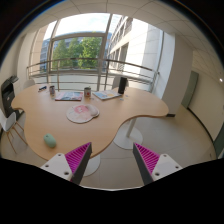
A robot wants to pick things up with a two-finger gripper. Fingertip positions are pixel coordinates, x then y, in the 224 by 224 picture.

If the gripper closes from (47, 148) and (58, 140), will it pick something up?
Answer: Yes

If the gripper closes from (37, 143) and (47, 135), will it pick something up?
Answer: No

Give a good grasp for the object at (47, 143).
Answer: [[45, 145], [55, 137]]

